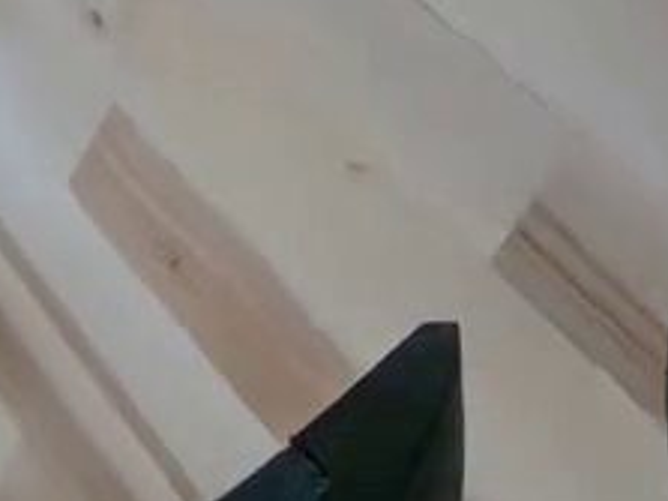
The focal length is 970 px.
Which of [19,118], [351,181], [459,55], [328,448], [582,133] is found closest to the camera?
[328,448]

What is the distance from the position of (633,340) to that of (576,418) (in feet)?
0.08

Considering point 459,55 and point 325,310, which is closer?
point 459,55

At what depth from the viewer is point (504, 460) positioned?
25.3 centimetres

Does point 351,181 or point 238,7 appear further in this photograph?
point 238,7

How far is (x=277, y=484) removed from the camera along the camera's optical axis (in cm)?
7.1

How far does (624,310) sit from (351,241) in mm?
86

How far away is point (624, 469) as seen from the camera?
0.23 metres

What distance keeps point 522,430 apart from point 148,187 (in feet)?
0.52

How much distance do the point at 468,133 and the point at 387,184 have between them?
0.03 metres

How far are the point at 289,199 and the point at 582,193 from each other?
0.319 feet

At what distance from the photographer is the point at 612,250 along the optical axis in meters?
0.23

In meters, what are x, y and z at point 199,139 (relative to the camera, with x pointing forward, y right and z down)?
(0.323, -0.042, -0.036)

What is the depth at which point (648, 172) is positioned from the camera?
8.83 inches

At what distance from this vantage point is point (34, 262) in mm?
380

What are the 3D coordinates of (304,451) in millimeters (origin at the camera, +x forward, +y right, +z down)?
(76, -2, 15)

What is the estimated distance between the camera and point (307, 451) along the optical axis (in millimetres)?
75

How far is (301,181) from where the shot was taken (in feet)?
0.97

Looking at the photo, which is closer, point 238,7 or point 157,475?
point 238,7

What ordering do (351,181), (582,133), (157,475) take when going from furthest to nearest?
(157,475) → (351,181) → (582,133)

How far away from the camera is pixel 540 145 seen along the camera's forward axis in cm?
24.3

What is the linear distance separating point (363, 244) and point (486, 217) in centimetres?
4.1

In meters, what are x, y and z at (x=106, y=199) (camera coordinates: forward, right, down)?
(0.353, -0.077, -0.018)
